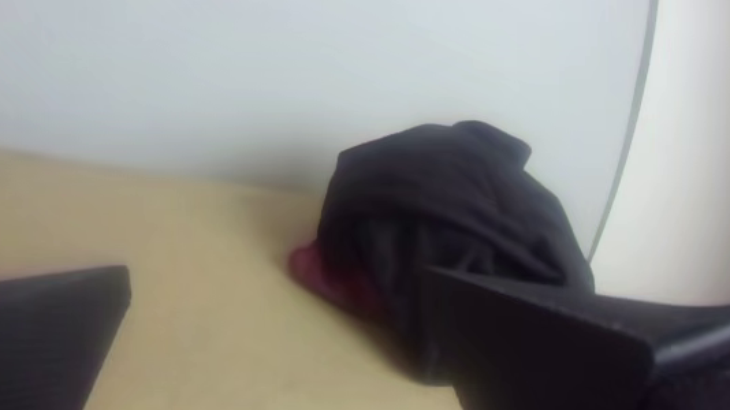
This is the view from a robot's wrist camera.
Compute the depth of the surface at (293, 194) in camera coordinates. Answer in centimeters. Approx. 56 centimeters.
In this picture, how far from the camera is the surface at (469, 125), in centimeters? Approx. 45 centimeters.
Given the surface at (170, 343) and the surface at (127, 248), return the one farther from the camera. The surface at (127, 248).
